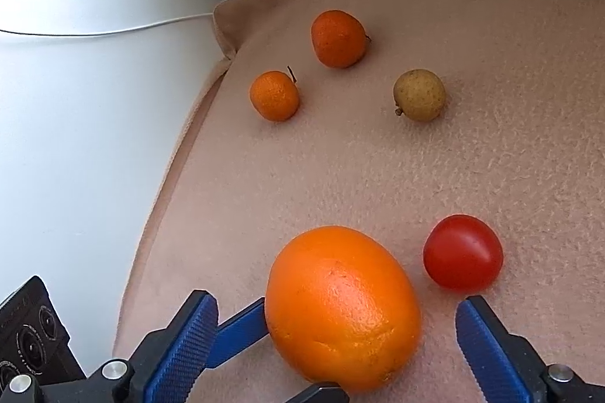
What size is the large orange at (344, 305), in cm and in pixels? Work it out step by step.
Physical span ≈ 6.0 cm
Edges: (288, 362), (393, 257)
Span in the image = √((393 − 288)² + (362 − 257)²) = 148 px
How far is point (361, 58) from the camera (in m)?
0.232
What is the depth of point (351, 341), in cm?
12.0
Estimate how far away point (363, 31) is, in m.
0.220
